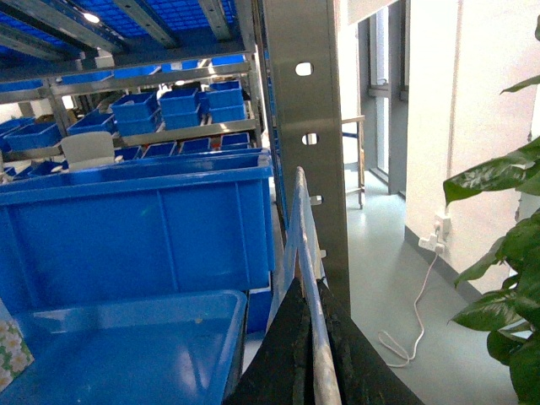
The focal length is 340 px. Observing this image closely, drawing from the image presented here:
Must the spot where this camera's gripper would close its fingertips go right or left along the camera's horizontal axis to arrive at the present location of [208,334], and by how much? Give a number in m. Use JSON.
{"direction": "left", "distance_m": 0.090}

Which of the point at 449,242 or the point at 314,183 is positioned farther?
the point at 449,242

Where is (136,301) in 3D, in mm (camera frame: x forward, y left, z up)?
(443, 184, -120)

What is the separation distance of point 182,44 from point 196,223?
2.223 feet

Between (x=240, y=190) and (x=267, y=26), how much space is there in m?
0.228

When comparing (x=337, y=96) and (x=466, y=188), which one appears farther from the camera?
(x=466, y=188)

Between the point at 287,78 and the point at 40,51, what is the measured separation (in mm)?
884

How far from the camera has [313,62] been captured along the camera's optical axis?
0.786 ft

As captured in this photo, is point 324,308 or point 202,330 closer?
point 324,308

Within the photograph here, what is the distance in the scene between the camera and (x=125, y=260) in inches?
17.64

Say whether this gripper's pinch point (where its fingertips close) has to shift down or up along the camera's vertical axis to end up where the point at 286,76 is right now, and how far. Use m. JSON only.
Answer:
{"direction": "up", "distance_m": 0.116}

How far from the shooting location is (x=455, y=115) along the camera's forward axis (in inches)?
55.00

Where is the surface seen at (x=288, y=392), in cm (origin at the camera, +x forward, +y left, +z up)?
(6.1, -0.2, -3.3)

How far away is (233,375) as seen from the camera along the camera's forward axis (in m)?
0.318

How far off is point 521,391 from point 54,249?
3.534 ft

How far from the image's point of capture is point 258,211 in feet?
1.461

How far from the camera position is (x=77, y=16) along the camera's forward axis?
0.692m

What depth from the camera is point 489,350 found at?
3.429 ft

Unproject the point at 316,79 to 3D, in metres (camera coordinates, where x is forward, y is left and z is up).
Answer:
(0.250, -0.029, 0.096)

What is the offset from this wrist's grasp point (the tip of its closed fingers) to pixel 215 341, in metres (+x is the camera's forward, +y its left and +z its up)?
(0.289, 0.080, -0.129)

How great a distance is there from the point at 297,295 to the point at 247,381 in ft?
0.089

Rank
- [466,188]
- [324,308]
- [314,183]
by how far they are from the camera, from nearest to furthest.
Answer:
[324,308]
[314,183]
[466,188]

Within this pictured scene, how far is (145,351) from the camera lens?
15.26 inches

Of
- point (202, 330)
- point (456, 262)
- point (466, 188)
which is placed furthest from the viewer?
point (456, 262)

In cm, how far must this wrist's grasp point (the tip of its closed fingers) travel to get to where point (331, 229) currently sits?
19.4

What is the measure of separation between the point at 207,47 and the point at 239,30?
0.101 metres

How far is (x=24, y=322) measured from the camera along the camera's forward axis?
444 millimetres
